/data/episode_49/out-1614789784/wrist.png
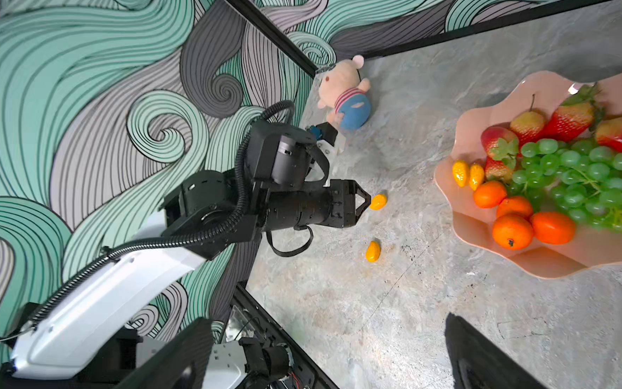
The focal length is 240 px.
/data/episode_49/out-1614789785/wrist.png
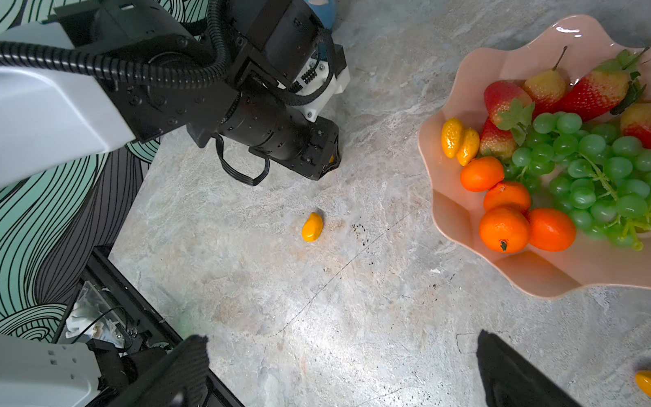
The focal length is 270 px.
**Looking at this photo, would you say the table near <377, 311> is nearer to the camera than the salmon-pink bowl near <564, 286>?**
No

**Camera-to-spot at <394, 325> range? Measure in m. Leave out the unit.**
0.341

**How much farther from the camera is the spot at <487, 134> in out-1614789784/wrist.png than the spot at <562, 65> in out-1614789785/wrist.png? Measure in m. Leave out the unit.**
0.075

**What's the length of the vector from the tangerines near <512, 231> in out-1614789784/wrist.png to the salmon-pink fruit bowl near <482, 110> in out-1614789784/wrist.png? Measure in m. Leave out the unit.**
0.181

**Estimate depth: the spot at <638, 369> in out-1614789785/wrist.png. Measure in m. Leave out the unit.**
0.244

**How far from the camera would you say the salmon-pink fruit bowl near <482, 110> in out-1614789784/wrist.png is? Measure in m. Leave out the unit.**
0.352

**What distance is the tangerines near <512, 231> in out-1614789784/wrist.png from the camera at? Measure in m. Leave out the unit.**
0.278

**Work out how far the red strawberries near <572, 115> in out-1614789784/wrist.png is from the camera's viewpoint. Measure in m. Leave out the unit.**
0.273

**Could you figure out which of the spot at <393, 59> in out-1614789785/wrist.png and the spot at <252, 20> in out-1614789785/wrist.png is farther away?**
spot at <393, 59> in out-1614789785/wrist.png

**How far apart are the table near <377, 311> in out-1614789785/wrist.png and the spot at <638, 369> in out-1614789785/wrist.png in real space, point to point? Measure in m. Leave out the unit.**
0.247

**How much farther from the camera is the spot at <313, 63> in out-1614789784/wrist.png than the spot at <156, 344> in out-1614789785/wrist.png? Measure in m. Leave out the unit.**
0.353

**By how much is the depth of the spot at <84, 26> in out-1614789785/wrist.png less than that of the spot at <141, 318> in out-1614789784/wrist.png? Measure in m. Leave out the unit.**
0.492

